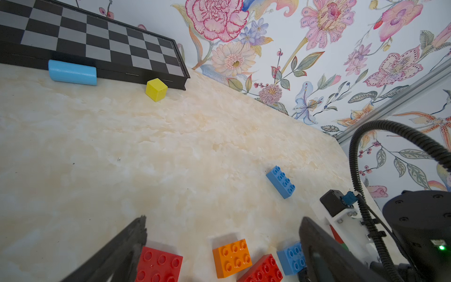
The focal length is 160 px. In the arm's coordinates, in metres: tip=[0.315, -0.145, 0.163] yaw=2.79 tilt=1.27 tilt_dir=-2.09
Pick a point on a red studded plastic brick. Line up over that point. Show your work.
Red studded plastic brick: at (158, 265)
Spot straight below the gripper: (167, 261)
Error right in the image ≈ -0.009 m
Error up in the image ≈ -0.003 m
Image right, in the arm's axes = (cos(yaw), sin(yaw)) = (cos(2.79), sin(2.79)) = (-0.939, 0.344)
Image up, in the arm's axes = (-sin(yaw), cos(yaw)) = (-0.344, -0.939)
Move = error right · image right + error up · image up = -0.009 · (-0.939, 0.344) + (-0.003) · (-0.344, -0.939) = (0.009, 0.000) m
Target = tip + move = (0.315, -0.145) + (0.009, 0.000) = (0.324, -0.145) m
Length of the move = √(0.009² + 0.000²) = 0.009 m
Already lined up (within 0.02 m)? 0.009 < 0.02, so yes
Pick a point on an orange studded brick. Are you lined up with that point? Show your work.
Orange studded brick: at (231, 256)
Spot straight below the gripper: (167, 261)
Error right in the image ≈ 0.085 m
Error up in the image ≈ 0.010 m
Image right, in the arm's axes = (cos(yaw), sin(yaw)) = (cos(2.79), sin(2.79)) = (-0.939, 0.344)
Image up, in the arm's axes = (-sin(yaw), cos(yaw)) = (-0.344, -0.939)
Move = error right · image right + error up · image up = 0.085 · (-0.939, 0.344) + 0.010 · (-0.344, -0.939) = (-0.083, 0.020) m
Target = tip + move = (0.315, -0.145) + (-0.083, 0.020) = (0.232, -0.125) m
Length of the move = √((-0.083)² + 0.020²) = 0.085 m
Lined up (within 0.02 m)? 0.085 ≥ 0.02, so no
